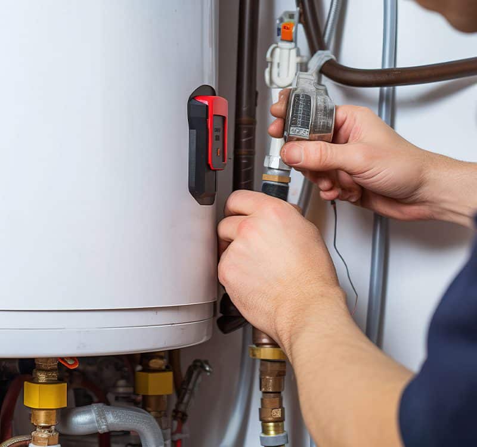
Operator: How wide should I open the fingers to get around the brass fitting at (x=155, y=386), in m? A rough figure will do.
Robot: 0.03
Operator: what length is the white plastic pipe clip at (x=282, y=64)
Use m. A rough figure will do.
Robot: 0.04
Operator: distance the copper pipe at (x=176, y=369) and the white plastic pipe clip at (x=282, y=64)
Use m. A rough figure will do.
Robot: 0.28
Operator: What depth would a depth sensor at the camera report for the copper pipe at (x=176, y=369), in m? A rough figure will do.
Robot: 0.81
